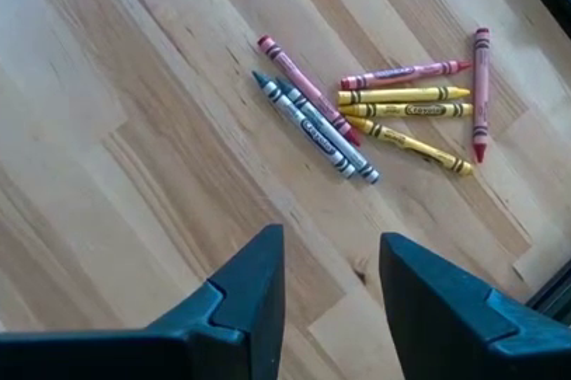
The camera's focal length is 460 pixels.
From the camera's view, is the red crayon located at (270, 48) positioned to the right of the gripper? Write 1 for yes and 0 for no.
0
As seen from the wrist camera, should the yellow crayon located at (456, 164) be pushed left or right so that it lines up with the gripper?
left
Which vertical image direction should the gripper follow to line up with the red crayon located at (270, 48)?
up
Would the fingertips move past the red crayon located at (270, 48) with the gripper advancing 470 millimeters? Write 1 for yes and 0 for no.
1
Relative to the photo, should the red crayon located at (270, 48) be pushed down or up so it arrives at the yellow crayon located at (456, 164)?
down
